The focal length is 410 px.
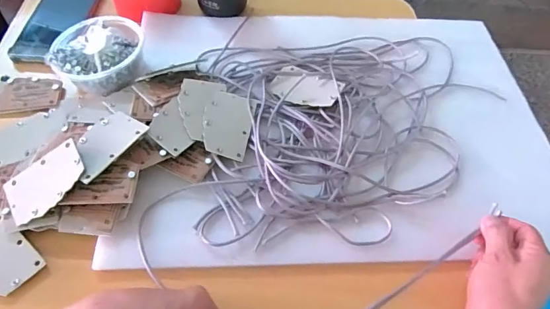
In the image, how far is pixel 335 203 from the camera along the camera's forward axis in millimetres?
431

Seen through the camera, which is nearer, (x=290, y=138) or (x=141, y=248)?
(x=141, y=248)

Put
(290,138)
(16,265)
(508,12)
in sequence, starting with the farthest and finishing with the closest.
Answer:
(508,12) > (290,138) > (16,265)

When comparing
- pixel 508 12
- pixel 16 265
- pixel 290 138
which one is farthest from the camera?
pixel 508 12

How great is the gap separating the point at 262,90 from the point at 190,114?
3.69 inches

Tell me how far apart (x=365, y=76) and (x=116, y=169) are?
0.326 m

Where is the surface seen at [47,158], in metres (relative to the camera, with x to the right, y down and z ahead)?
(-0.233, 0.004, 0.422)

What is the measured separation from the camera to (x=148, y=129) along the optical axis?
1.455 ft

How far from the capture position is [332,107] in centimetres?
50.4

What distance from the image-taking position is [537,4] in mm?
1944

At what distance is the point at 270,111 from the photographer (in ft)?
1.623

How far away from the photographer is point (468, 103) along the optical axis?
0.536m

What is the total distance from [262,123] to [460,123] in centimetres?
25.2

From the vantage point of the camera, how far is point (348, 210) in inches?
17.00

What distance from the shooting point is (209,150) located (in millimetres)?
449

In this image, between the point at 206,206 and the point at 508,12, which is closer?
the point at 206,206

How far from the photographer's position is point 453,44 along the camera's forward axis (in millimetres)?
592

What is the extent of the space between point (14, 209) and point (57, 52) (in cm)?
18.5

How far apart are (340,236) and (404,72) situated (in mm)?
262

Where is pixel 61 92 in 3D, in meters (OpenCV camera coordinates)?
(-0.270, -0.078, 0.521)

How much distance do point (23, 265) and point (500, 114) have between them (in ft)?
1.854

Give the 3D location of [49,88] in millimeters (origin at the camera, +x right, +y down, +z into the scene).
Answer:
(-278, -81, 510)

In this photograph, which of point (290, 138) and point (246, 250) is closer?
point (246, 250)
